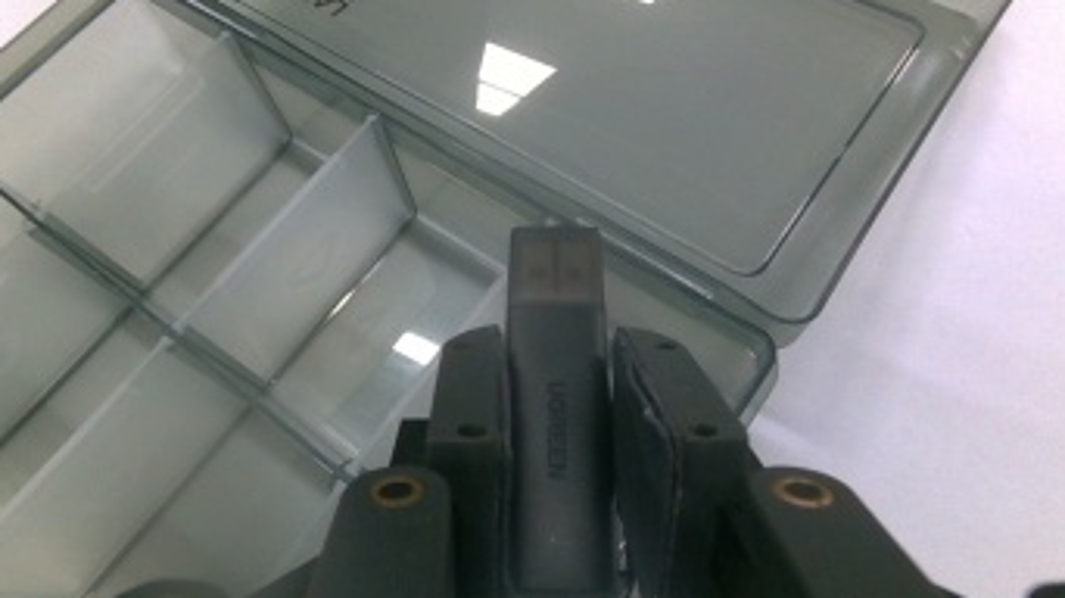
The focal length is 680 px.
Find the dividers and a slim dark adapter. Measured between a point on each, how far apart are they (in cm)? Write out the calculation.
Dividers: pixel (288, 250), depth ≈ 14.7 cm
Slim dark adapter: pixel (555, 422), depth ≈ 9.5 cm
Gap in the image plane ≈ 6.2 cm
Depth gap = 14.7 - 9.5 = 5.2 cm
Straight-line distance = sqrt(gap in the image plane^2 + depth gap^2) = sqrt(6.2^2 + 5.2^2) = 8.1 cm
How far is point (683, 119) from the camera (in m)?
0.187
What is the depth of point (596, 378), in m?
0.100
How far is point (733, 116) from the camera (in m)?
0.185
